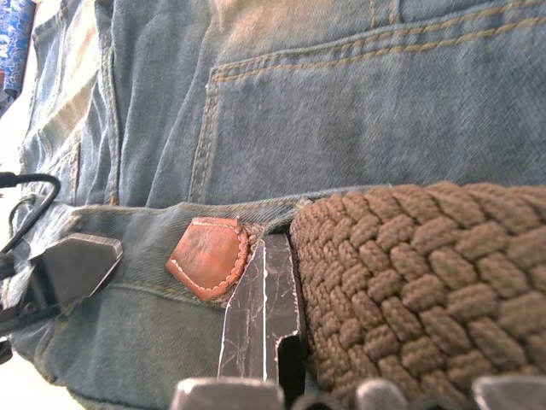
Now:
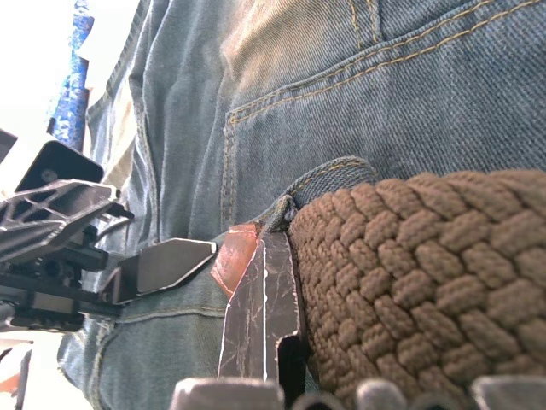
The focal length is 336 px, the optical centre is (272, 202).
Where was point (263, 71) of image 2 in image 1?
[258, 28]
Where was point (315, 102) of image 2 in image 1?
[316, 75]
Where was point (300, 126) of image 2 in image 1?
[297, 99]
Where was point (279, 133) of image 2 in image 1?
[270, 101]
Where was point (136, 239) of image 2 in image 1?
[89, 188]
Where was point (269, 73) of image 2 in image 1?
[265, 32]
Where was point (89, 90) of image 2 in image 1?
[36, 4]
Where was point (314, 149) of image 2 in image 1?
[309, 126]
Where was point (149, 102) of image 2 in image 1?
[118, 37]
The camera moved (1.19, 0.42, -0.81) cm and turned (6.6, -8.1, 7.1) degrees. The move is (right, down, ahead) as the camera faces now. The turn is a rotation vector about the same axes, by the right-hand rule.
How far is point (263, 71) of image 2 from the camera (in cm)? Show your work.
Match in image 1: (258, 28)
Lens distortion: small
Corrected for the turn = (258, 28) rotated by (-6.6, 8.1, -7.1) degrees = (287, 74)
Disparity in x = 287 − 263 = 24 px
Pixels from centre = 287 − 272 = 15 px
Depth = (focal length × move right − pixels from centre × move ahead) / disparity = (336 × 1.19 − 15 × (-0.81)) / 24 = (399.84 − (-12.15)) / 24 = 411.99 / 24 = 17.2 cm
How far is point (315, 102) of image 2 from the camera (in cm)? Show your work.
Match in image 1: (316, 75)
Lens distortion: small
Corrected for the turn = (316, 75) rotated by (-6.6, 8.1, -7.1) degrees = (349, 108)
Disparity in x = 349 − 315 = 34 px
Pixels from centre = 349 − 272 = 77 px
Depth = (focal length × move right − pixels from centre × move ahead) / disparity = (336 × 1.19 − 77 × (-0.81)) / 34 = (399.84 − (-62.37)) / 34 = 462.21 / 34 = 13.6 cm
